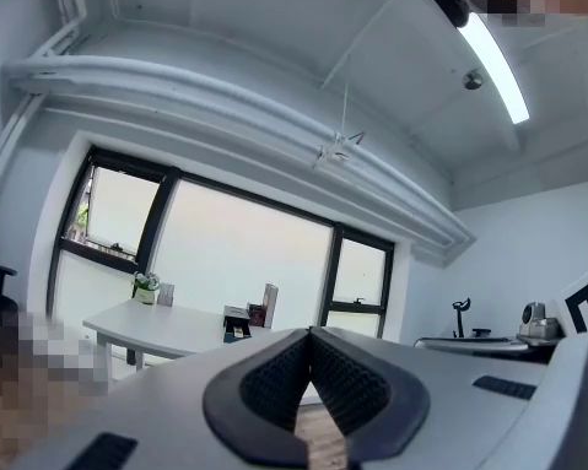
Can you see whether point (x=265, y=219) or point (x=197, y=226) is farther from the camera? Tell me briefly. Probably point (x=265, y=219).
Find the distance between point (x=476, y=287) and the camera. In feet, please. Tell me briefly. Looks like 5.9 feet.
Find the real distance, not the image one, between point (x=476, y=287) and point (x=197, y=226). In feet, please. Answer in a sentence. That's roughly 11.2 feet.
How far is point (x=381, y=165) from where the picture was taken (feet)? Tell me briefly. 4.0 feet or so.
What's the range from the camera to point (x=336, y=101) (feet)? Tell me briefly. Maybe 5.6 feet.
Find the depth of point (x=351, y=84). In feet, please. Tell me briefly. Approximately 5.6 feet.
